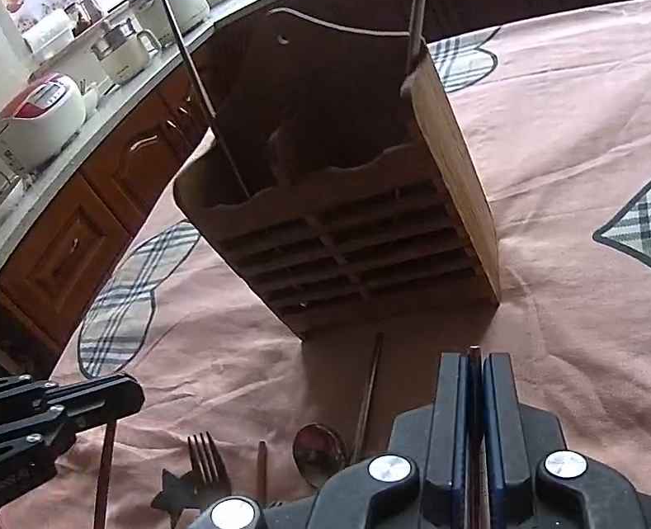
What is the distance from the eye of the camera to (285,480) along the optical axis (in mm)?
276

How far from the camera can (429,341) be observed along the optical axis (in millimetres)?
287

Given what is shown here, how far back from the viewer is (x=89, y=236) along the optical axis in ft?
3.930

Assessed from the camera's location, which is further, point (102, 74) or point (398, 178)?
point (102, 74)

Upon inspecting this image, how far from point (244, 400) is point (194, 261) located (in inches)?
8.14

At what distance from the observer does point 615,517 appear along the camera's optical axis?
0.192 ft

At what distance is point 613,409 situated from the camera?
0.199 meters

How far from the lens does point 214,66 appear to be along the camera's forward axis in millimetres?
1579

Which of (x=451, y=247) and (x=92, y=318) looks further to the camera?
(x=92, y=318)

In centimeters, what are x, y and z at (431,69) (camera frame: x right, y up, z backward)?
(5.2, 10.2, -24.7)

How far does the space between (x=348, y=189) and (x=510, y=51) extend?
0.356 metres

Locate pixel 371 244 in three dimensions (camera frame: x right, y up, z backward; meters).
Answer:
(0.024, 0.010, -0.269)

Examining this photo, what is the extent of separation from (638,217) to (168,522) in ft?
1.182

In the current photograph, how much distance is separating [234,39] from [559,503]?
1.741 meters

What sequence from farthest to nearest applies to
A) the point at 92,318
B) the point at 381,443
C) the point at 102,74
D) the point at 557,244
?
the point at 102,74 → the point at 92,318 → the point at 557,244 → the point at 381,443

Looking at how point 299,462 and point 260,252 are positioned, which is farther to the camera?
point 260,252

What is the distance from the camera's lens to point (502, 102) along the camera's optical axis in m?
0.421

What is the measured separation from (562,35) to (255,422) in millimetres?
478

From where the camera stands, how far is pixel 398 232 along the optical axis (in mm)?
258

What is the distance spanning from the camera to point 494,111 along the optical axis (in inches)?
16.38

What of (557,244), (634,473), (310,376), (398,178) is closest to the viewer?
(634,473)

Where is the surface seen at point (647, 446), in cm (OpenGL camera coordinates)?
(13.4, -8.3, -17.8)

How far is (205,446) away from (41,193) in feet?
3.311
